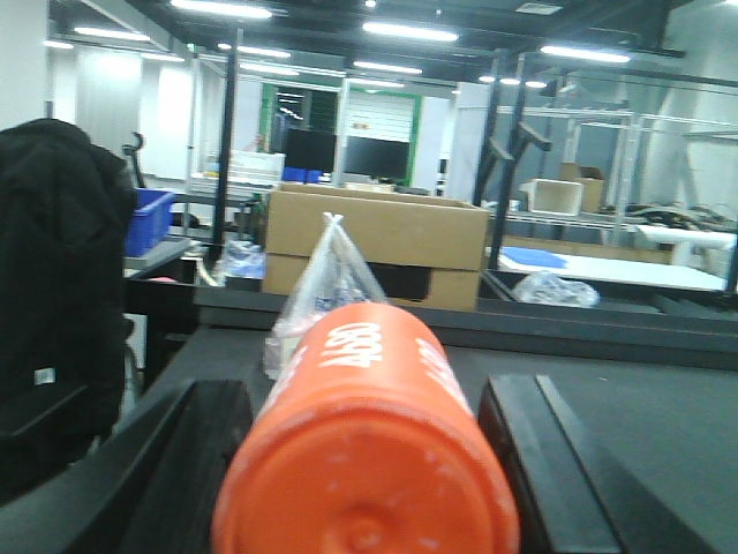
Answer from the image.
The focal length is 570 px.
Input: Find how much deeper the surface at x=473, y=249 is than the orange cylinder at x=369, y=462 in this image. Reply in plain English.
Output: 103.7 cm more distance.
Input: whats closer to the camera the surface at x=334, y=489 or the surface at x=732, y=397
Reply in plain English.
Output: The surface at x=334, y=489 is nearer the lens.
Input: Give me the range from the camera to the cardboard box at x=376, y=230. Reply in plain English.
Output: Its depth is about 108.8 cm.
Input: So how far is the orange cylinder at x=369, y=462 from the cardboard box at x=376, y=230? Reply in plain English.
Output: Just about 101.1 cm.
